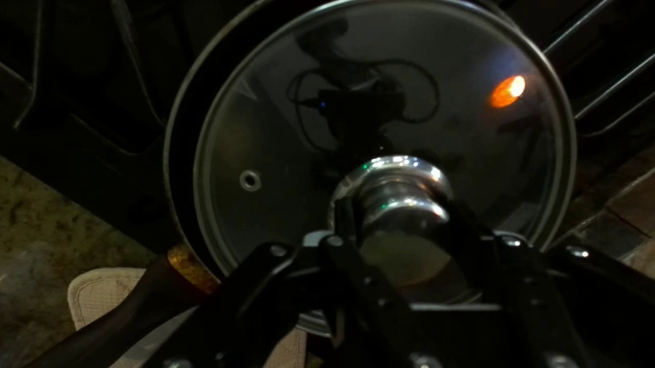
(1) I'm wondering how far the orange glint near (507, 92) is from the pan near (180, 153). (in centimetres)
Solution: Best guess: 15.8 centimetres.
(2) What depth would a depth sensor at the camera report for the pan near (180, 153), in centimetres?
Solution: That's 17.9 centimetres.
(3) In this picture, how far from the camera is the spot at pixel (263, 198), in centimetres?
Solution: Its depth is about 19.5 centimetres.
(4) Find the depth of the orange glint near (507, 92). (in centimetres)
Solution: I'd say 17.7 centimetres.
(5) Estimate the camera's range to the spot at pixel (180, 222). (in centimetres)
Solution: Around 19.3 centimetres.
